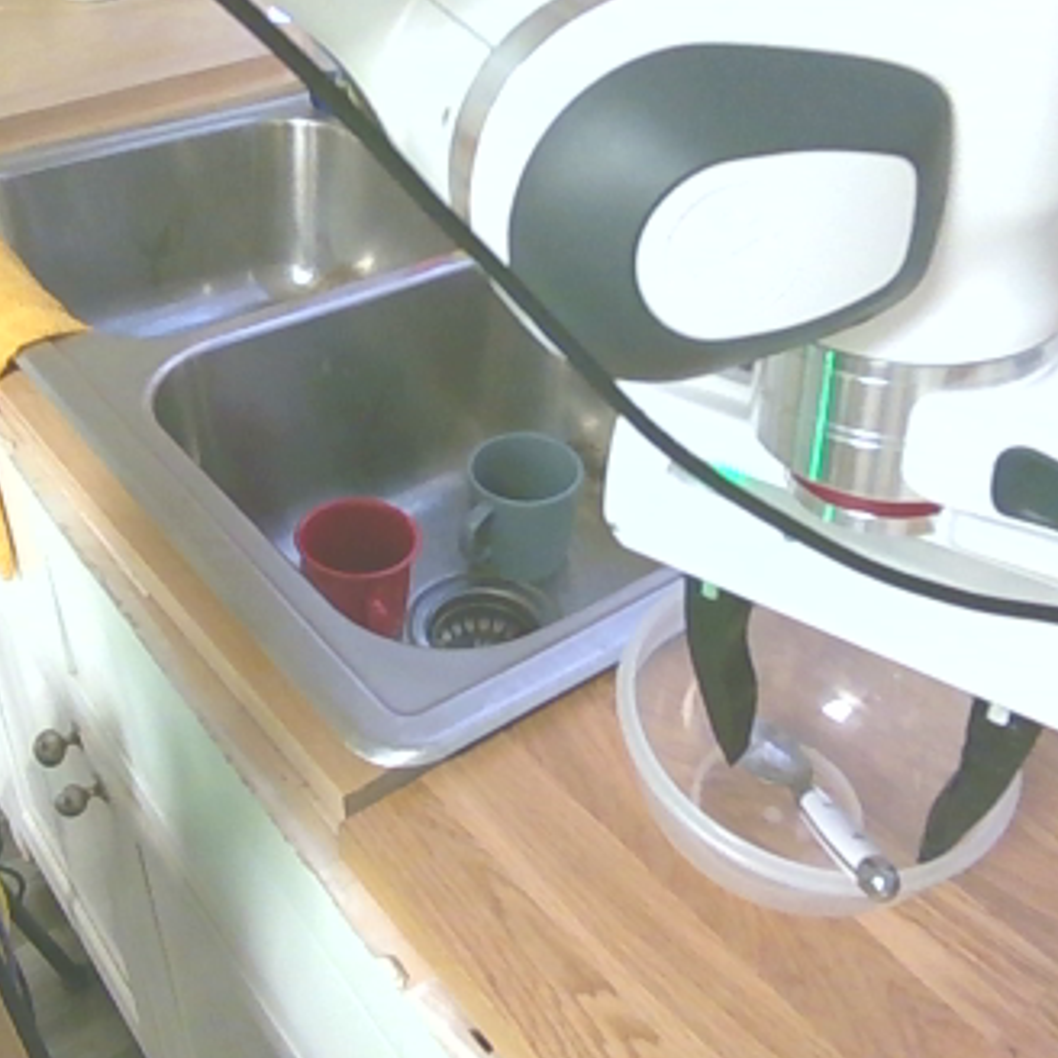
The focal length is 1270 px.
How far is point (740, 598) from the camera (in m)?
0.468
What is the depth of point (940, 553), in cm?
39.2
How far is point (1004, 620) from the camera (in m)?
0.384
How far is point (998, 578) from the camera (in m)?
0.382
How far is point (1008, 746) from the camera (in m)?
0.411
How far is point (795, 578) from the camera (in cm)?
43.4
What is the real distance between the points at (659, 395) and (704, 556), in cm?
6.3
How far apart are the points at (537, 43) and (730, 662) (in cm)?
26.5
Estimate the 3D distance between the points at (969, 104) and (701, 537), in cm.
19.0
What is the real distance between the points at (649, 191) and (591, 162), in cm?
1.5
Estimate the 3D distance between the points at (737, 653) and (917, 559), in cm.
10.0
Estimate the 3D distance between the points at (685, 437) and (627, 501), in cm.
4.3
